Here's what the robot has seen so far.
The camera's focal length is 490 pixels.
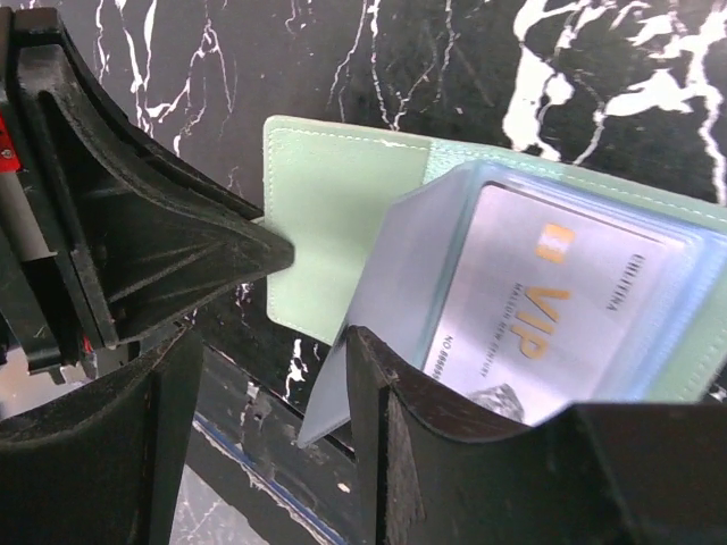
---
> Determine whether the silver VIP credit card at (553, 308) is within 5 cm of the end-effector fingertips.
No
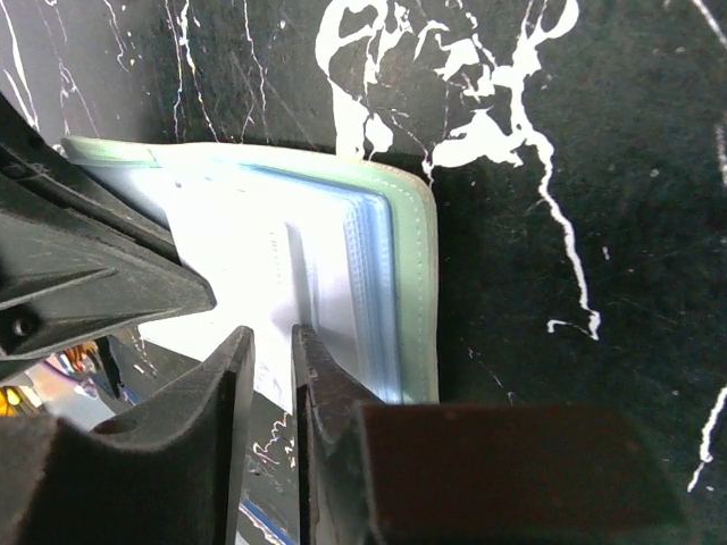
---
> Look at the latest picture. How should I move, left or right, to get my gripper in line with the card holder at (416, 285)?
right
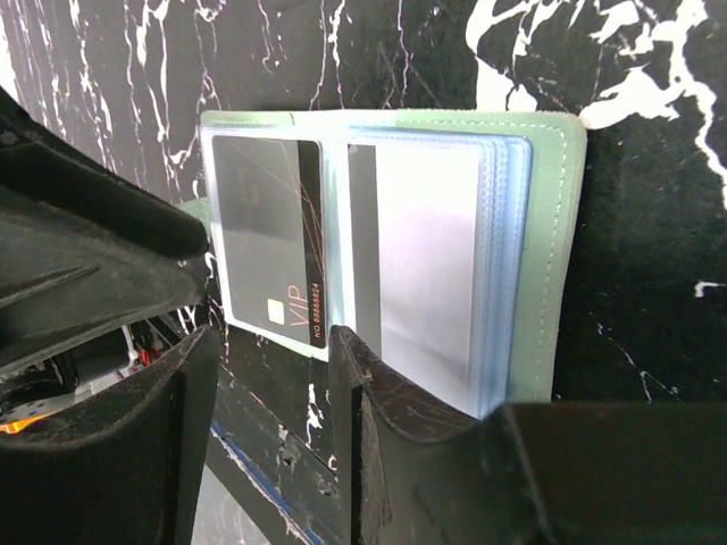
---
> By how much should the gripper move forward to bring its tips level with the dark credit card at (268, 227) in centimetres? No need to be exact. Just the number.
6
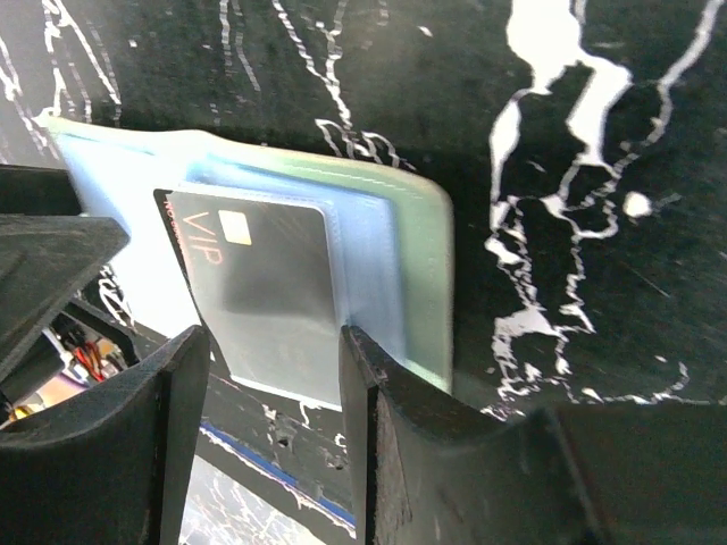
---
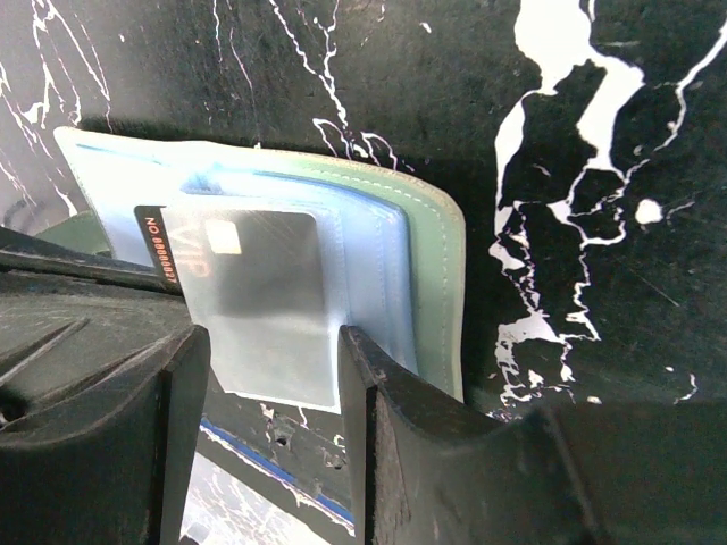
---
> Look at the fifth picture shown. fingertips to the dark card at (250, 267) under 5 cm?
Yes
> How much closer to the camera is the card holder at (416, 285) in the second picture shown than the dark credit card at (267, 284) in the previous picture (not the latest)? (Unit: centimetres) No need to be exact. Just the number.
3
